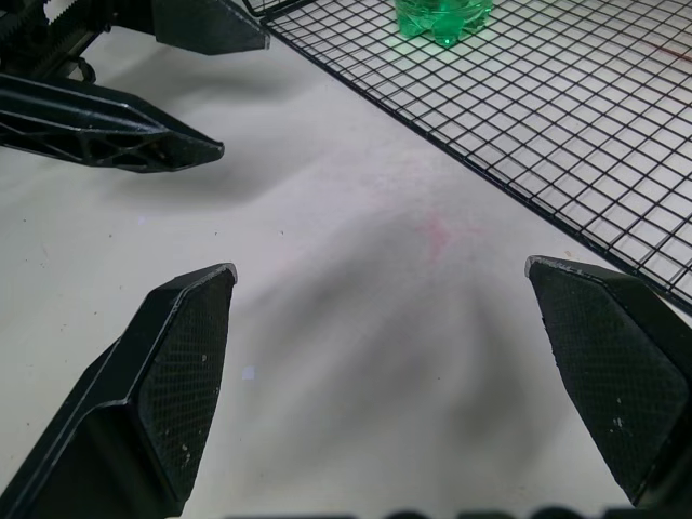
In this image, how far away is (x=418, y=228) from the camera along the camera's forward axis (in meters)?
0.183

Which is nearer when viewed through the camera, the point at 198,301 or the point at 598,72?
the point at 198,301

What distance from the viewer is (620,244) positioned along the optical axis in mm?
169

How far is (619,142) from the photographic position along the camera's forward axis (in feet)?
0.667

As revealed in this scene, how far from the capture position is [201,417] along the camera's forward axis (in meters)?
0.079

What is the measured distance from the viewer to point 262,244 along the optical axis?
183mm

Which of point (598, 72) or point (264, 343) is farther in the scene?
point (598, 72)

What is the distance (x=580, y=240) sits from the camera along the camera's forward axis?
17.2 cm

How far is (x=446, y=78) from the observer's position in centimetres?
24.6

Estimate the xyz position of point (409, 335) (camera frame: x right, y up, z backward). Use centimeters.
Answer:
(2.5, -2.8, -15.3)

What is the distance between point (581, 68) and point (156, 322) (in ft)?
0.875

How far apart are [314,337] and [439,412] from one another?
0.163ft

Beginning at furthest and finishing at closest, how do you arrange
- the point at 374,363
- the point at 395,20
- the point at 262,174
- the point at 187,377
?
the point at 395,20, the point at 262,174, the point at 374,363, the point at 187,377

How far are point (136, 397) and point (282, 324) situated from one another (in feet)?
0.331

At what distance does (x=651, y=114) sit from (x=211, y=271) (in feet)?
0.766

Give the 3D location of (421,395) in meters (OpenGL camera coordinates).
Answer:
(0.027, -0.045, -0.140)

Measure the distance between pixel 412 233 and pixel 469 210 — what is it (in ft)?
0.093

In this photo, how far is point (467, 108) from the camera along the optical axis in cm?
22.8

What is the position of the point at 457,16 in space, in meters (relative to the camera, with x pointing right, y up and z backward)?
(0.070, 0.143, -0.251)

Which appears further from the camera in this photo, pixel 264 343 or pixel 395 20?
pixel 395 20

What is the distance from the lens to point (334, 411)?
0.139 meters

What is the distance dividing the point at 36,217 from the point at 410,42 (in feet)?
0.761

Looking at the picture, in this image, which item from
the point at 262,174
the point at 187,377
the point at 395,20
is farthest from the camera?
the point at 395,20
